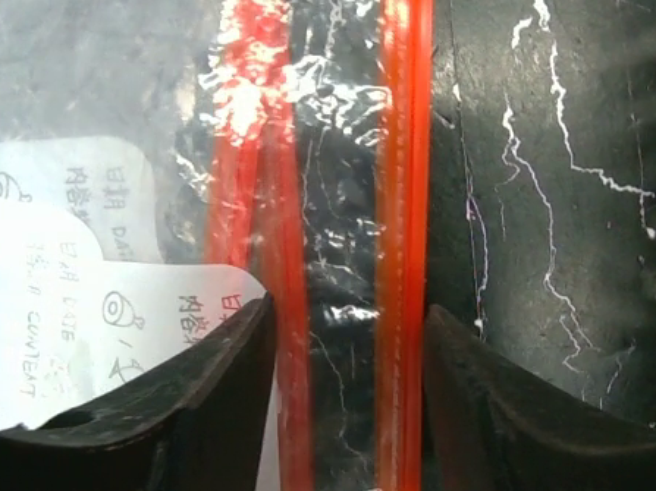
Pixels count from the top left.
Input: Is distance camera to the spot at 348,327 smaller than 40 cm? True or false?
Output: True
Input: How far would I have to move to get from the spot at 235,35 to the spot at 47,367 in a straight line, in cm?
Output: 10.6
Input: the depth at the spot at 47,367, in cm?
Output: 16.6
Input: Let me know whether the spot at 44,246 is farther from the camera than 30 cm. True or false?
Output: False
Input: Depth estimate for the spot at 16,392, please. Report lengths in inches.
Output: 6.6
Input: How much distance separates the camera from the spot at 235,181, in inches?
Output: 6.0
